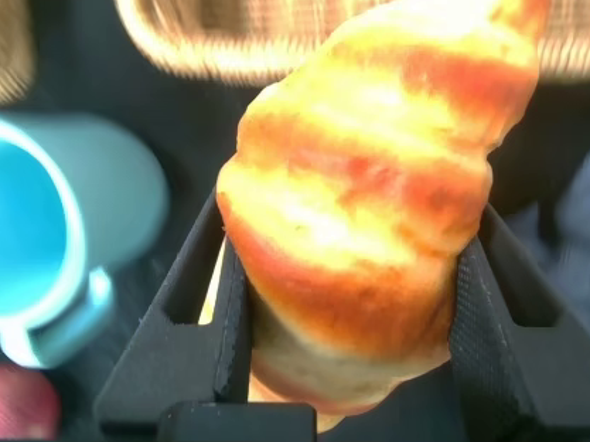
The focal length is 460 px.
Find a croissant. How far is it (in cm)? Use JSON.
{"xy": [354, 180], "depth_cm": 8.0}
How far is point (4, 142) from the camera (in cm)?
18.2
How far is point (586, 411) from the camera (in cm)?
6.2
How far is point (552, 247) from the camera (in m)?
0.234
